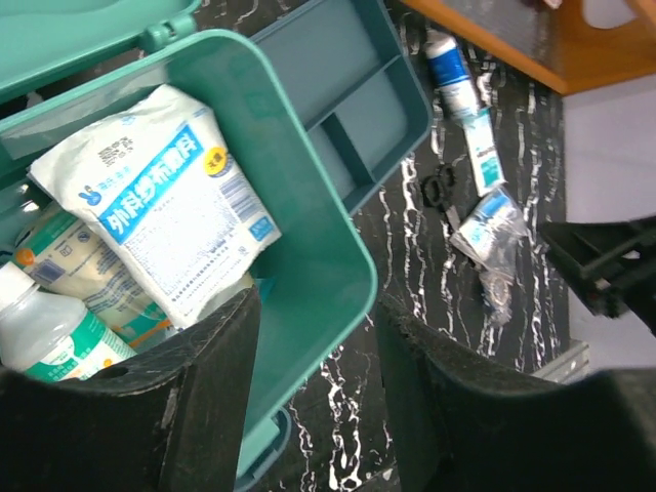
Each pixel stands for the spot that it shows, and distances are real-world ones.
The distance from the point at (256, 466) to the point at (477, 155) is 43 cm.
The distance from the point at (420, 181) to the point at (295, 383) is 30 cm.
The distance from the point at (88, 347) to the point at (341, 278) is 14 cm.
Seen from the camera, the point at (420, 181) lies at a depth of 44 cm.
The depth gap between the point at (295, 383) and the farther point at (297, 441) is 15 cm.
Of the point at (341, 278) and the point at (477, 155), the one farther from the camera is the point at (477, 155).
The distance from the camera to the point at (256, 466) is 20 cm.
